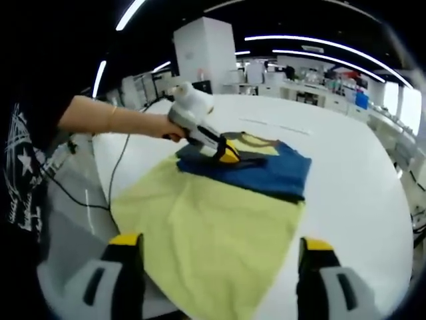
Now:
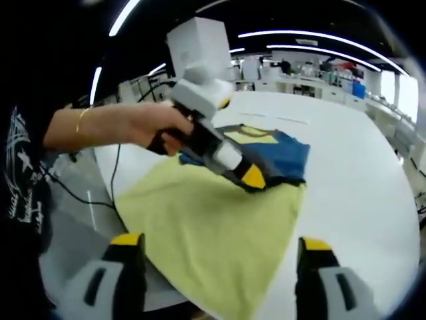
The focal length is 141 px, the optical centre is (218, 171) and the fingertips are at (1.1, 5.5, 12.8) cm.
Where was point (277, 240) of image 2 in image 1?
[272, 256]
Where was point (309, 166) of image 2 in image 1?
[309, 181]
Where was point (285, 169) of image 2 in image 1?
[284, 184]
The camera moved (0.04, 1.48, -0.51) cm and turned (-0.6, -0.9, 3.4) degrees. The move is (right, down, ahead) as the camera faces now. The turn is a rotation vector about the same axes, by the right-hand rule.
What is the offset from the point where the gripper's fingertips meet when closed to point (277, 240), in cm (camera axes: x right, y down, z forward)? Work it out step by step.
Match in image 1: (272, 256)
Lens distortion: too large to triangulate
Depth ≈ 16.1 cm
Right of the camera ≈ 7.8 cm
Down from the camera ≈ 9.3 cm
Offset = (right, down, depth) - fingertips = (7.8, 9.3, 16.1) - (1.1, 5.5, 12.8) = (6.7, 3.8, 3.3) cm
Would closing now pinch that exact spot? no
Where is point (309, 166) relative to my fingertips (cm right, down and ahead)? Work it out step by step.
Match in image 1: (309, 181)
Lens distortion: too large to triangulate
Depth ≈ 25.4 cm
Right of the camera ≈ 19.1 cm
Down from the camera ≈ -1.1 cm
Offset = (right, down, depth) - fingertips = (19.1, -1.1, 25.4) - (1.1, 5.5, 12.8) = (18.0, -6.6, 12.6) cm
Would closing now pinch that exact spot? no
